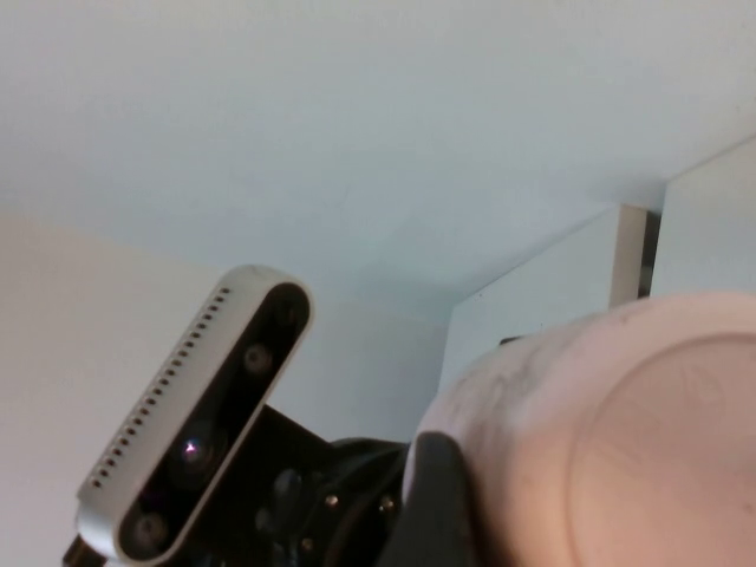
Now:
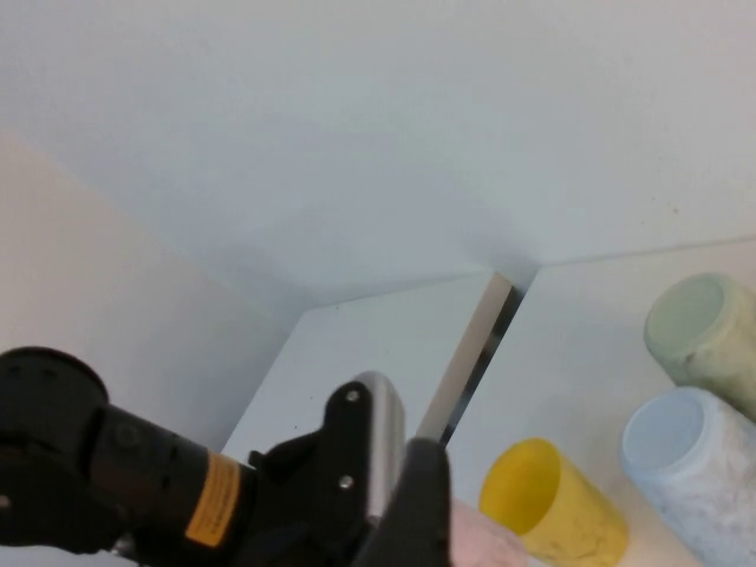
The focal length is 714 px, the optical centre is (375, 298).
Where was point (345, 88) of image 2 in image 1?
[391, 91]
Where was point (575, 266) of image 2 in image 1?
[705, 168]
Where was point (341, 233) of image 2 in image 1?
[453, 223]
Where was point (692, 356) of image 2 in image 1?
out of view
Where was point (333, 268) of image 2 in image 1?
[461, 258]
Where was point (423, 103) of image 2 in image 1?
[470, 73]
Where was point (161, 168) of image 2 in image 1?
[271, 227]
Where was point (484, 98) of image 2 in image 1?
[528, 43]
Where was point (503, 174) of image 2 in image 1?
[584, 107]
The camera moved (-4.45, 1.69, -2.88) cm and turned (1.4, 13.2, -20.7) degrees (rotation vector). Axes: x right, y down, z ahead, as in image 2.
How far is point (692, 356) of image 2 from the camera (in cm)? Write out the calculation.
Same point in image 1: out of view, so can't triangulate
Depth by eye ≈ 37.0 cm
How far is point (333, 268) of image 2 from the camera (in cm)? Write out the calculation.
Same point in image 1: (461, 258)
Lens distortion: small
With the camera's turn undone = (461, 258) rotated by (-1.4, -13.2, 20.7) degrees = (305, 279)
Shift in x = 305 − 333 = -28 px
Pixels from centre = 305 − 375 = -70 px
Depth = (focal length × move right − pixels from centre × move ahead) ÷ shift = (714 × (-4.45) − (-70) × (-2.88)) ÷ (-28) = (-3177.3 − 201.6) ÷ (-28) = -3378.9 ÷ (-28) = 120.7 cm
